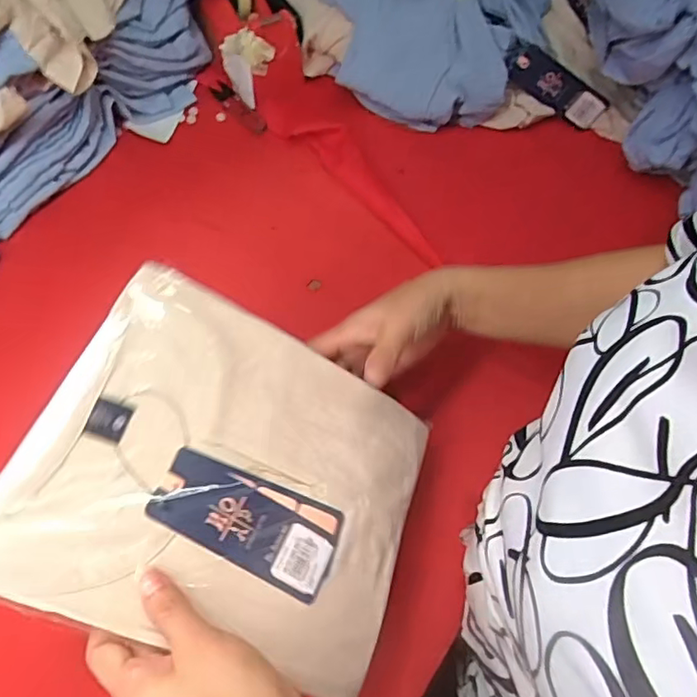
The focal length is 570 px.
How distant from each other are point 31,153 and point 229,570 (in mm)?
485

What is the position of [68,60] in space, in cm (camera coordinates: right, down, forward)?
(-26.6, -27.3, 53.9)

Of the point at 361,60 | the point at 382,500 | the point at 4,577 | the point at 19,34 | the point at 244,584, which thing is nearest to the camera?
the point at 4,577

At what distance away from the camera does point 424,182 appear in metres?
0.644

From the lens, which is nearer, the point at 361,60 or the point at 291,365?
the point at 291,365

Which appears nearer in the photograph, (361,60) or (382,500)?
(382,500)

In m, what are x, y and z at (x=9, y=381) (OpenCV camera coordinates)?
(-0.330, 0.032, 0.552)

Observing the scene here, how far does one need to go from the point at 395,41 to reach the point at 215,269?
31.4 centimetres

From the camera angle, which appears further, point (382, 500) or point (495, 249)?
point (495, 249)

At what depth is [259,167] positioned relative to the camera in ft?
2.052

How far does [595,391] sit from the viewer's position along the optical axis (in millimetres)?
295

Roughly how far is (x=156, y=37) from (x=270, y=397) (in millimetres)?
475

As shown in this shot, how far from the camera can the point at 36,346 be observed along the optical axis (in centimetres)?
56.3

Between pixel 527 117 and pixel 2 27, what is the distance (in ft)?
1.782

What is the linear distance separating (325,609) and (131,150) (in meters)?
0.521

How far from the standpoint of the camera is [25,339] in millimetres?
559

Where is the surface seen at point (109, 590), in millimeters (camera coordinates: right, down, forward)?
(-132, 134, 312)

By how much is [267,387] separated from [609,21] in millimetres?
520

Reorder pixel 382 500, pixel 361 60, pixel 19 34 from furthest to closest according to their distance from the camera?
1. pixel 361 60
2. pixel 19 34
3. pixel 382 500

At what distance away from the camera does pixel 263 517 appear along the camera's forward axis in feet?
1.170

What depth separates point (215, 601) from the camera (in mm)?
333

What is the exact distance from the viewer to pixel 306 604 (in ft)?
1.165

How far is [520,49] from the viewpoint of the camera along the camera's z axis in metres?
0.642
